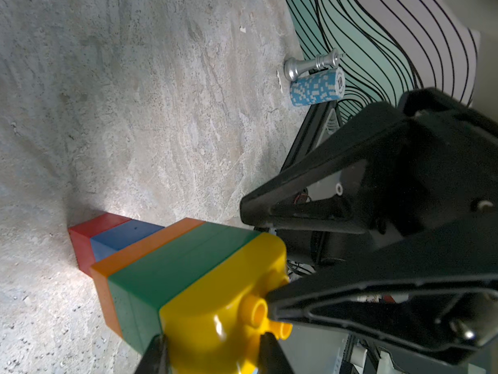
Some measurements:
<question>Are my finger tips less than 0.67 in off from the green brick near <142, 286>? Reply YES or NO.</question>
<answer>NO.</answer>
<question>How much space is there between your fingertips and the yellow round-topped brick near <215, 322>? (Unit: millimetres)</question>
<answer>14</answer>
